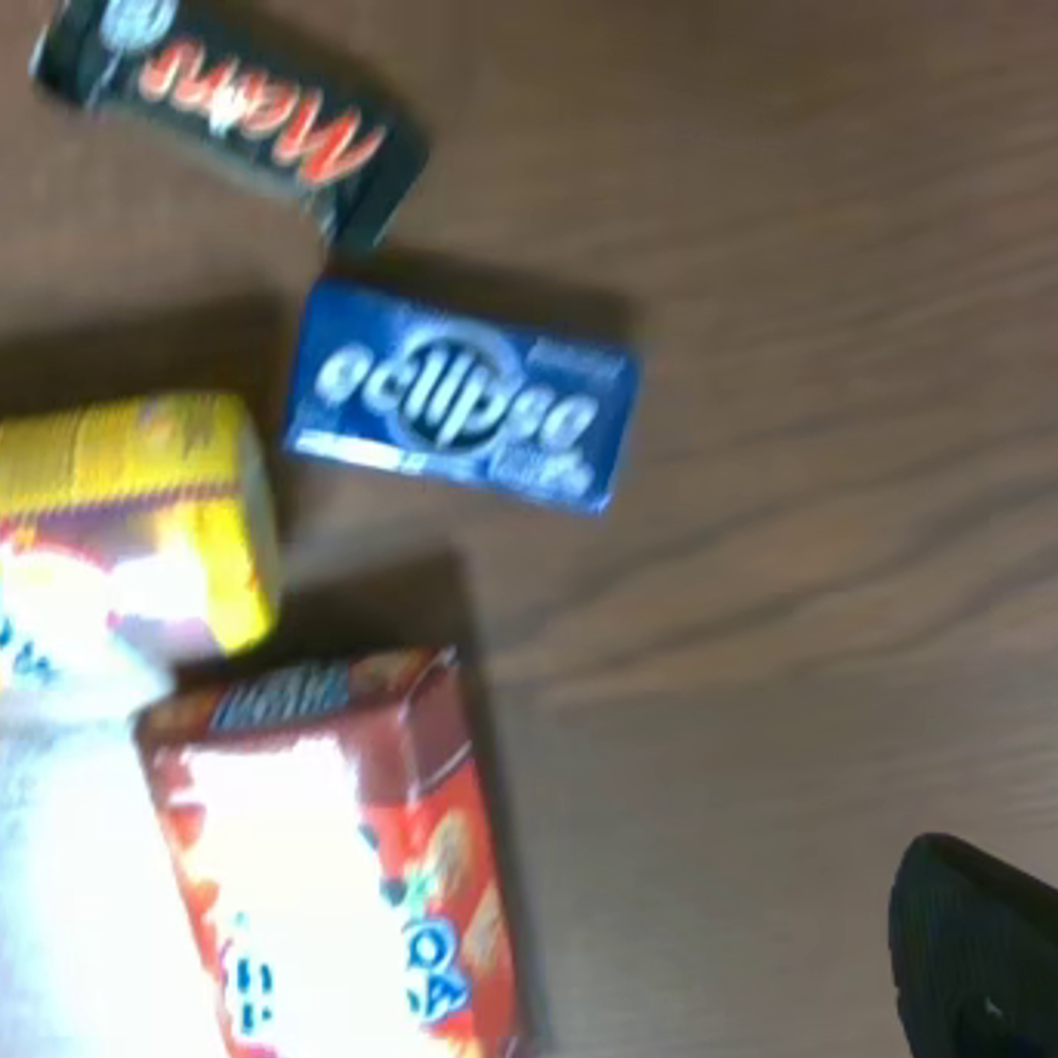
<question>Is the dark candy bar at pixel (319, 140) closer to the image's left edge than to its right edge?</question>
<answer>yes</answer>
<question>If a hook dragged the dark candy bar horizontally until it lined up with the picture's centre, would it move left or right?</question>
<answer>right</answer>
